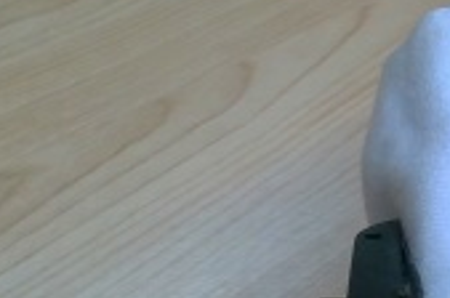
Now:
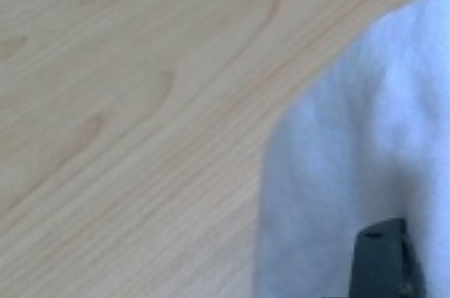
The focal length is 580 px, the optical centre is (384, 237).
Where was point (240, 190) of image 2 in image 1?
[319, 221]
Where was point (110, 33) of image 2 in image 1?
[185, 2]
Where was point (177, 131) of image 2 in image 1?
[253, 136]
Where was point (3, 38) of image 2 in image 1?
out of view
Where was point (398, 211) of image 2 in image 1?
moved
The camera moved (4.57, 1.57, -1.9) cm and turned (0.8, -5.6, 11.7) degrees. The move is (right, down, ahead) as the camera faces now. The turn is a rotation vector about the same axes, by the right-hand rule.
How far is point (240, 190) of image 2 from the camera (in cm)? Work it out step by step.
Same point in image 1: (319, 221)
Lens distortion: small
Corrected for the turn = (319, 221) rotated by (-0.8, 5.6, -11.7) degrees = (375, 237)
Shift in x = 375 − 240 = 135 px
Pixels from centre = 375 − 384 = -9 px
Depth = (focal length × move right − pixels from centre × move ahead) ÷ shift = (580 × 4.57 − (-9) × (-1.9)) ÷ 135 = (2650.6 − 17.1) ÷ 135 = 2633.5 ÷ 135 = 19.5 cm
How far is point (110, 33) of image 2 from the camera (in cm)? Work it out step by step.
Same point in image 1: (185, 2)
Lens distortion: small
Corrected for the turn = (185, 2) rotated by (-0.8, 5.6, -11.7) degrees = (206, 56)
Shift in x = 206 − 110 = 96 px
Pixels from centre = 206 − 384 = -178 px
Depth = (focal length × move right − pixels from centre × move ahead) ÷ shift = (580 × 4.57 − (-178) × (-1.9)) ÷ 96 = (2650.6 − 338.2) ÷ 96 = 2312.4 ÷ 96 = 24.1 cm
